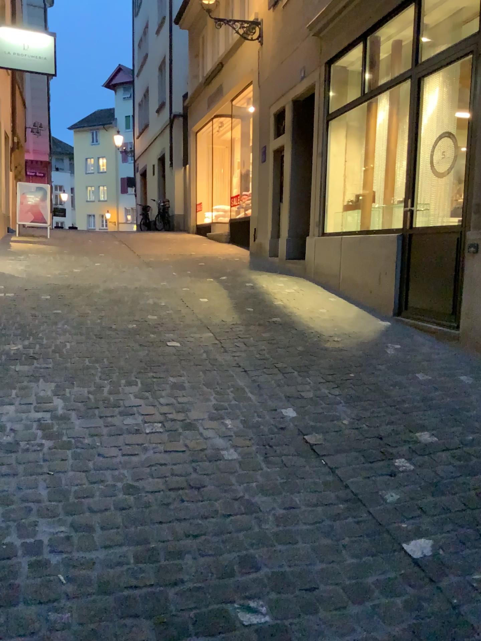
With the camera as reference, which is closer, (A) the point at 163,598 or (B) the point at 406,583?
(A) the point at 163,598

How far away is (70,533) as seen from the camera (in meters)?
1.91

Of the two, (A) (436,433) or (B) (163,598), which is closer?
(B) (163,598)

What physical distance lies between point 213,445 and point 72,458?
67cm

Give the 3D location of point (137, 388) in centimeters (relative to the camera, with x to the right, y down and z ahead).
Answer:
(-63, 46, 328)

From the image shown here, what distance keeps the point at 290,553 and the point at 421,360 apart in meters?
2.51

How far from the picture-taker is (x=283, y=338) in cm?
456

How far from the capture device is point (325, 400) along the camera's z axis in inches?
131

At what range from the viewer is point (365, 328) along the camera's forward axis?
4934 mm

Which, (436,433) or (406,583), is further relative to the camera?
(436,433)

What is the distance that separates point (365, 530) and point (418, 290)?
3212 millimetres

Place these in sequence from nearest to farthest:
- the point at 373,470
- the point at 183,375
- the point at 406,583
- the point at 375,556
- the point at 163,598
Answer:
1. the point at 163,598
2. the point at 406,583
3. the point at 375,556
4. the point at 373,470
5. the point at 183,375

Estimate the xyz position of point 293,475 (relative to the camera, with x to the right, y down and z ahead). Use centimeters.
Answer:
(25, 75, 245)

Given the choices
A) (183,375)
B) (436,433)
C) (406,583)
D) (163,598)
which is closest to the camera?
(163,598)

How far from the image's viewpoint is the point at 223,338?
4.50 m

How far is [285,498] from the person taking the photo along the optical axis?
2260 mm

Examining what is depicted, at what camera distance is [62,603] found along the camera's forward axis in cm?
160

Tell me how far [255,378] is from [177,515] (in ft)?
5.38

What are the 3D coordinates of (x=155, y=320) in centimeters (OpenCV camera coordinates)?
(-78, 7, 493)

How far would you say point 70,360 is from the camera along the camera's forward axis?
12.0 feet

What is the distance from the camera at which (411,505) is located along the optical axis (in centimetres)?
227

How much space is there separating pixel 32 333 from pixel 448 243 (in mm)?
3568

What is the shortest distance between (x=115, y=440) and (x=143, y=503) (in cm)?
56
